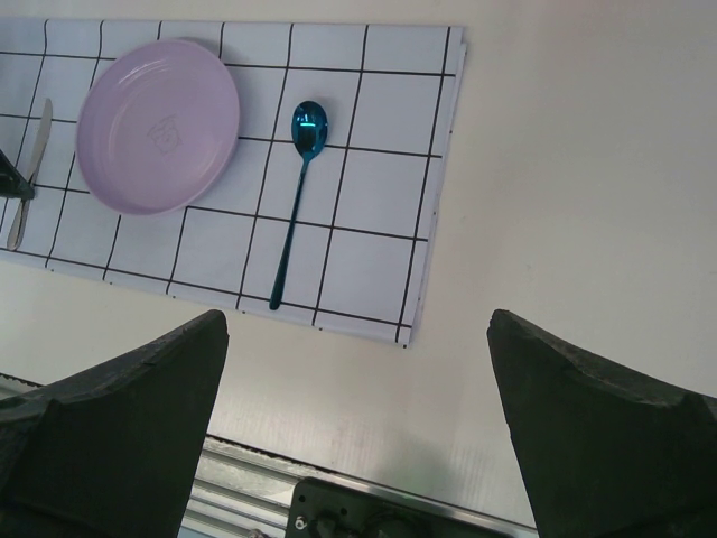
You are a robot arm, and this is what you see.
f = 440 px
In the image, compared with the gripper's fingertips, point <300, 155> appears higher.
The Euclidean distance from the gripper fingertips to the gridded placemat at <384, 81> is 35.6 centimeters.
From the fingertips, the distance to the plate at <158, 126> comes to 44.2 centimeters.
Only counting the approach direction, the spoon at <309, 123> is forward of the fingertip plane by 29.2 centimeters.
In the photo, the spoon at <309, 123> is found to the left of the gripper.
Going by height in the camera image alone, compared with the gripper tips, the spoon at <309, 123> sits higher.
